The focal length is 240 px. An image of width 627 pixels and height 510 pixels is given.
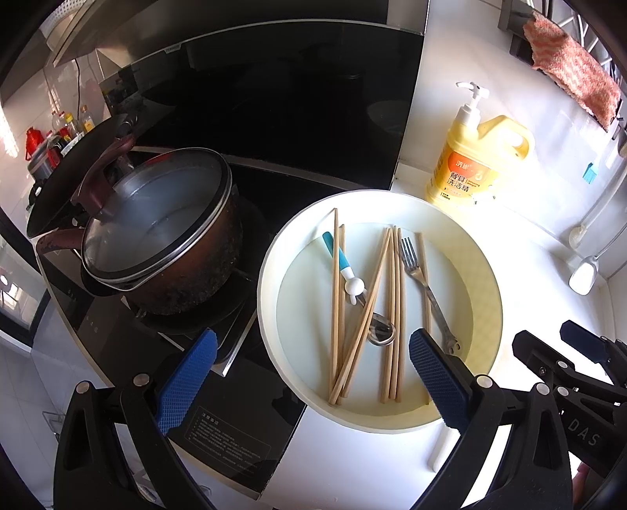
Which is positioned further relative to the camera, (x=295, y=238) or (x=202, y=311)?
(x=295, y=238)

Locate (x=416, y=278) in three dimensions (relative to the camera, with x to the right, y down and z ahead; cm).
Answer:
(13.4, 2.1, 29.4)

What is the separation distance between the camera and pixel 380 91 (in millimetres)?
257

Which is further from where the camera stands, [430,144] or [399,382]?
[430,144]

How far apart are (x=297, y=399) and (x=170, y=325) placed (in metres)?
0.172

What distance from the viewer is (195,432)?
0.702ft

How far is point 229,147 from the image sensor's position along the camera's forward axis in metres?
0.451

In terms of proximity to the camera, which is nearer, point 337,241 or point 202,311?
point 202,311

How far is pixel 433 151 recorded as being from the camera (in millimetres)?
370

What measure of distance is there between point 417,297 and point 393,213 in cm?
12.4

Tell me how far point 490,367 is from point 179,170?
434 millimetres

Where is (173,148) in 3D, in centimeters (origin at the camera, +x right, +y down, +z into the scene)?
(-37.7, -30.7, 51.6)

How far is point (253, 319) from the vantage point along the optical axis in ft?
0.918

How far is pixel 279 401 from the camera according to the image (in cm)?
24.3

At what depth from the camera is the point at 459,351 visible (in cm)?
24.5

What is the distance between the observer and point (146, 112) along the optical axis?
428 millimetres

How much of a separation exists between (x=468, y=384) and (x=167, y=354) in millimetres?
335

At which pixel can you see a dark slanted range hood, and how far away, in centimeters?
(274,90), 31.2 centimeters
